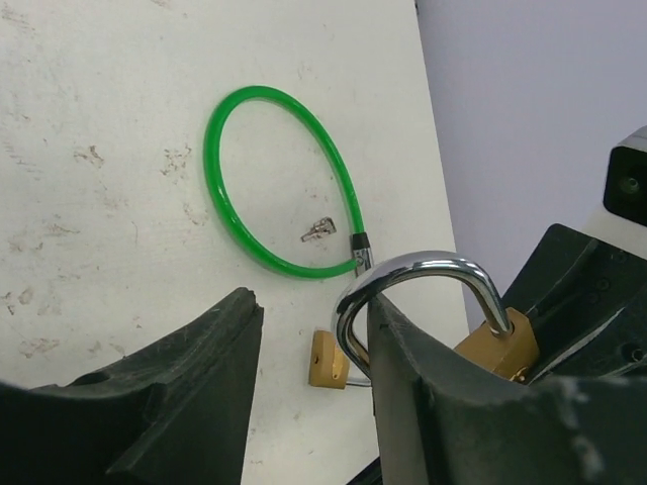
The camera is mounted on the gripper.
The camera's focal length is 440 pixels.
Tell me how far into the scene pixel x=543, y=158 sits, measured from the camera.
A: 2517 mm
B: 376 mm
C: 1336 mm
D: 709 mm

D

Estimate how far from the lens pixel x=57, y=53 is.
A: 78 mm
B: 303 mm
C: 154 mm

B

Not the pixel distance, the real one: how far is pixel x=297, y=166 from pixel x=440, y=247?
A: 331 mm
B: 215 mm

A

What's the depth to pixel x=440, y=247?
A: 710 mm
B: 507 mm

A

